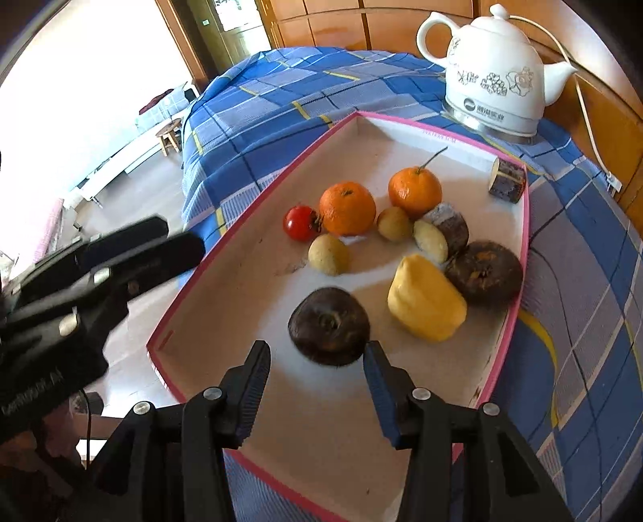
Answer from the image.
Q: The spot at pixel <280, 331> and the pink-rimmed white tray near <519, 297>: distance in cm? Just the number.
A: 14.7
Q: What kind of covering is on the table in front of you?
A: The table is covered with a blue patterned cloth with checks and stripes.
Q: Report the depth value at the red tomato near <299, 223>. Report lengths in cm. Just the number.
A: 16.6
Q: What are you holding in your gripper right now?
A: Nothing
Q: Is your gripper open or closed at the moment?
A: The gripper is open, with its jaws apart.
